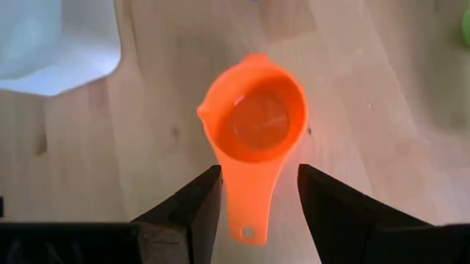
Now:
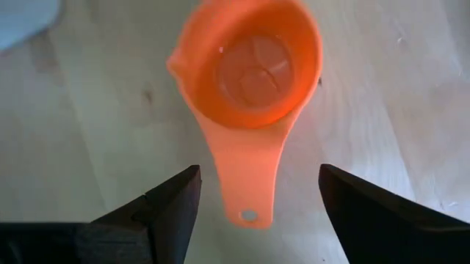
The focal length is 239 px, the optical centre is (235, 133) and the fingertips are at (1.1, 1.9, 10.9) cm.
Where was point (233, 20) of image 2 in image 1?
[247, 85]
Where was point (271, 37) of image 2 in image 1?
[272, 97]
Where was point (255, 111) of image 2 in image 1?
[258, 150]
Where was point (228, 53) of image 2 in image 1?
[240, 106]
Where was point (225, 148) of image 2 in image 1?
[235, 176]
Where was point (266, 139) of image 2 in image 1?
[265, 171]
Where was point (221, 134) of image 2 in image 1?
[232, 165]
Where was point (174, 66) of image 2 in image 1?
[201, 113]
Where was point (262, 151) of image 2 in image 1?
[261, 180]
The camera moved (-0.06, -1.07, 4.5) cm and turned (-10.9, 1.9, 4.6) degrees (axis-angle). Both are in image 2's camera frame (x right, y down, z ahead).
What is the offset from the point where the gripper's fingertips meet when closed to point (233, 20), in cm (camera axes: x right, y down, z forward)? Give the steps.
Same point in image 1: (247, 85)
Lens distortion: small
With the camera's turn undone = (247, 85) rotated by (10.9, -1.9, -4.6) degrees = (234, 35)
Shift in y = 35 - 20 = 15 px
Pixels from centre = 35 - 133 = -98 px
Depth = (focal length * move down - pixels from centre * move ahead) / shift = (239 * (-1.07) - (-98) * 4.5) / 15 = (-255.73 - (-441)) / 15 = 185.27 / 15 = 12.4 cm
Right of the camera = (x - centre x) * depth / focal length = (233 - 235) * 12.4 / 239 = -0.1 cm
Down from the camera = (y - centre y) * depth / focal length = (20 - 133) * 12.4 / 239 = -5.9 cm
Offset = (right, down, depth) - fingertips = (-0.1, -5.9, 12.4) - (1.1, 1.9, 10.9) = (-1.2, -7.8, 1.5) cm
If I closed now, would that point be between the fingertips? no
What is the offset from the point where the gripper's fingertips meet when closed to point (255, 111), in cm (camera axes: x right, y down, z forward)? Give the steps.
Same point in image 1: (258, 150)
Lens distortion: small
With the camera's turn undone = (258, 150) rotated by (10.9, -1.9, -4.6) degrees = (250, 103)
Shift in y = 103 - 111 = -8 px, too small to triangulate
Depth: about 15.6 cm
Right of the camera = (x - centre x) * depth / focal length = (255 - 235) * 15.6 / 239 = 1.3 cm
Down from the camera = (y - centre y) * depth / focal length = (111 - 133) * 15.6 / 239 = -1.4 cm
Offset = (right, down, depth) - fingertips = (1.3, -1.4, 15.6) - (1.1, 1.9, 10.9) = (0.2, -3.3, 4.7) cm
If I closed now, would that point be between the fingertips? no
